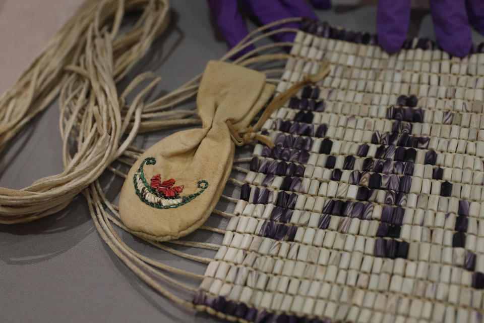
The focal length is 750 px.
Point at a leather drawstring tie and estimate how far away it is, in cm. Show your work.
Location: (273, 107)
Endpoints: (235, 144), (328, 62)
Size in pixels = sqrt((328 - 235)**2 + (144 - 62)**2) = 124 px
Actual size ~ 6.8 cm
Distance = focal length * actual size / size in pixels = 750 * 6.8 / 124 = 41.1 cm
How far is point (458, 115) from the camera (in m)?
0.400
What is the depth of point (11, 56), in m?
0.500
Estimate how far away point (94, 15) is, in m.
0.475
